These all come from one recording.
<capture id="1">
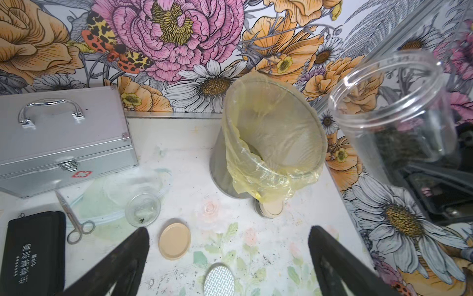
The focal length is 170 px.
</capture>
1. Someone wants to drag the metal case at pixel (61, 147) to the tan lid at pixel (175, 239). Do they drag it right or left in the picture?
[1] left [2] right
2
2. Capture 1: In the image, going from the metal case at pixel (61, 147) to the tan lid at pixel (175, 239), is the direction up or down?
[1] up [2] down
2
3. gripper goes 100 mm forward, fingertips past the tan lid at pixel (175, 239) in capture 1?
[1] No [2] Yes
1
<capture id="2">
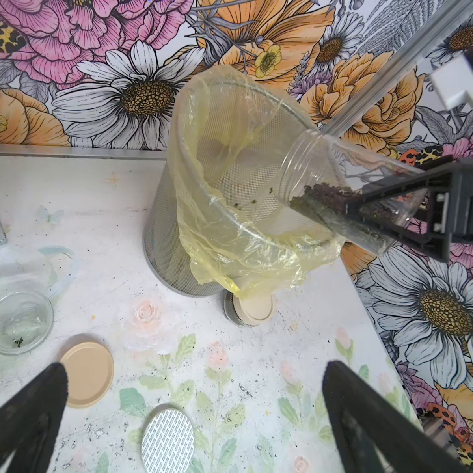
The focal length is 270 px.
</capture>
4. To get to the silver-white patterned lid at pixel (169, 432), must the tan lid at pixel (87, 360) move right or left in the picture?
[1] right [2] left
1
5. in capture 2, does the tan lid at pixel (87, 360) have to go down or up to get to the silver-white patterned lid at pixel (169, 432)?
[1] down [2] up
1
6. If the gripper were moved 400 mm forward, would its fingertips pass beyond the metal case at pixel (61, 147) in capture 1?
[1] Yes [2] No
1
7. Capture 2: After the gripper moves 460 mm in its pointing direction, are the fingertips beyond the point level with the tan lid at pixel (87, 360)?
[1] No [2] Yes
2
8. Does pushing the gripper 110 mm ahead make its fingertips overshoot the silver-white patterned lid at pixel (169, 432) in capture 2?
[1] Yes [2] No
2
